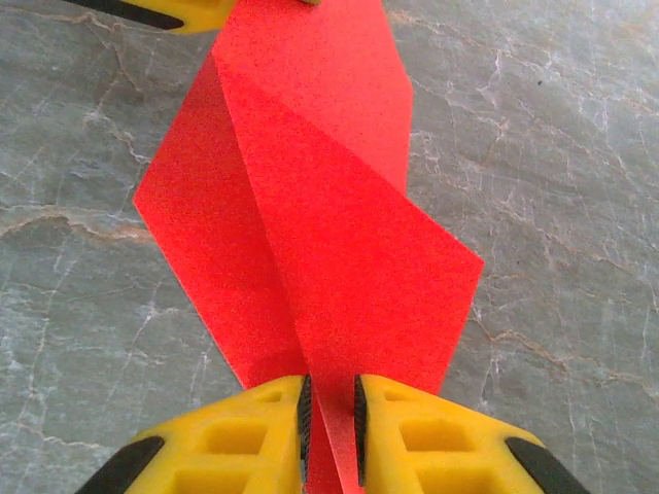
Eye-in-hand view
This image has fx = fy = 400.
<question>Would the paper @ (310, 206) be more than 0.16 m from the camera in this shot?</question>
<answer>no</answer>
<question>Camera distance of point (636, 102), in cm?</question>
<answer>Maybe 24.5 cm.</answer>
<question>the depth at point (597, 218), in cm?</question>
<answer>The depth is 18.9 cm.</answer>
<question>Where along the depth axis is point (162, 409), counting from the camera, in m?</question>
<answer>Depth: 0.110 m.</answer>
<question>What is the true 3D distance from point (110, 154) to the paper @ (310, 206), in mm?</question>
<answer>I'd say 85 mm.</answer>
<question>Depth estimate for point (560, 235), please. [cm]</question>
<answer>17.8 cm or so.</answer>
